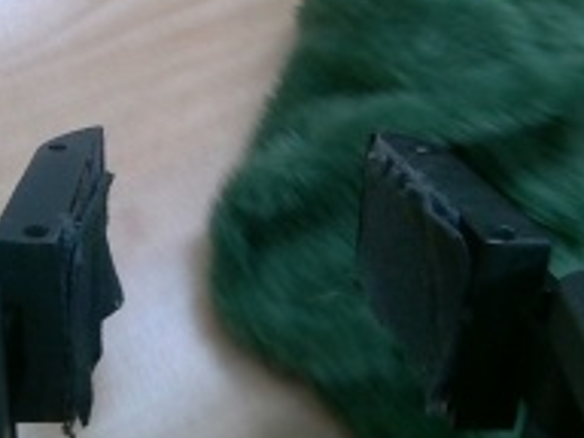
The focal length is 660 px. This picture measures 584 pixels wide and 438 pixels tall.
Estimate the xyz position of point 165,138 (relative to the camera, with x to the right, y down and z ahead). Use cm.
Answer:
(-2.9, -1.8, 14.8)

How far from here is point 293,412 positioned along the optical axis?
5.13 inches

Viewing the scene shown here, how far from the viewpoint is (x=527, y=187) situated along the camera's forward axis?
5.00 inches

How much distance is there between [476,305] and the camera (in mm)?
79

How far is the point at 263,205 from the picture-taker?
0.404ft

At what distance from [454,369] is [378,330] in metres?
0.035

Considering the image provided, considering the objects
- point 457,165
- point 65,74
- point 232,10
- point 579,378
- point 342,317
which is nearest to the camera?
point 579,378

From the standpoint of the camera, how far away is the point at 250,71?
16.4 centimetres

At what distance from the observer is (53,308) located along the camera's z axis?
72 mm

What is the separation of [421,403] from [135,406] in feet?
0.164

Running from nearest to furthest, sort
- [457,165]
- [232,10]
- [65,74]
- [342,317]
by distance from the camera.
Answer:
[457,165]
[342,317]
[65,74]
[232,10]

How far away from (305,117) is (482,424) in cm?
7.2

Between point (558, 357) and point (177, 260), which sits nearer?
point (558, 357)

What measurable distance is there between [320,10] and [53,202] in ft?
0.296

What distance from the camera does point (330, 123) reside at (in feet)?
0.424

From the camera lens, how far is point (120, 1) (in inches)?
6.38

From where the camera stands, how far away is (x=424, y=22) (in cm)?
13.1

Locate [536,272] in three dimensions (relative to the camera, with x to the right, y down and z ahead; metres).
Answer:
(0.026, 0.006, 0.078)

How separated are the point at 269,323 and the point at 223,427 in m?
0.021

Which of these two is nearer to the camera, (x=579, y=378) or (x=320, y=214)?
(x=579, y=378)

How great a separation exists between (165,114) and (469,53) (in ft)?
0.217

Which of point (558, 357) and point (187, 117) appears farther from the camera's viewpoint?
point (187, 117)

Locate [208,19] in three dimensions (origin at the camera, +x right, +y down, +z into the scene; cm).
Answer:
(-2.2, -5.2, 16.7)
